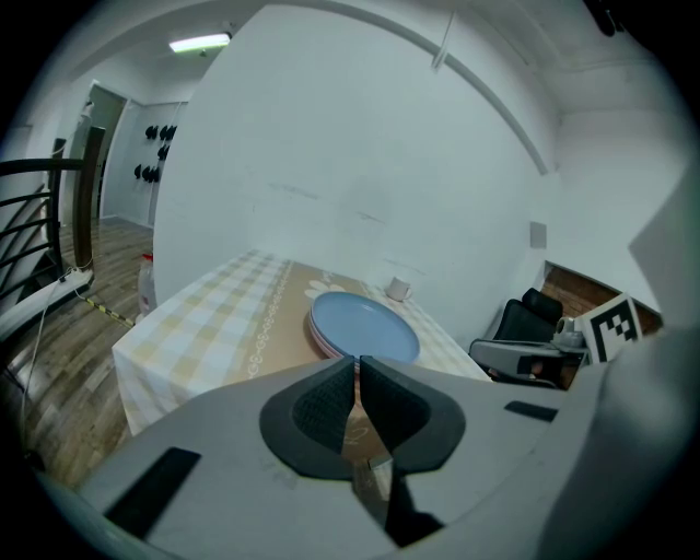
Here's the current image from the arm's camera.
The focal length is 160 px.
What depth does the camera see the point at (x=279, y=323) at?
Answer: 0.31 m.
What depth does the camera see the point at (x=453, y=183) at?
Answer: 0.70 m.
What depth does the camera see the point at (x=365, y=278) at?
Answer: 0.78 m.
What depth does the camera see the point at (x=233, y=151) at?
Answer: 0.48 m.
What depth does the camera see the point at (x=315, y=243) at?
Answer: 0.68 m.
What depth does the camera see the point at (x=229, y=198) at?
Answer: 0.54 m.
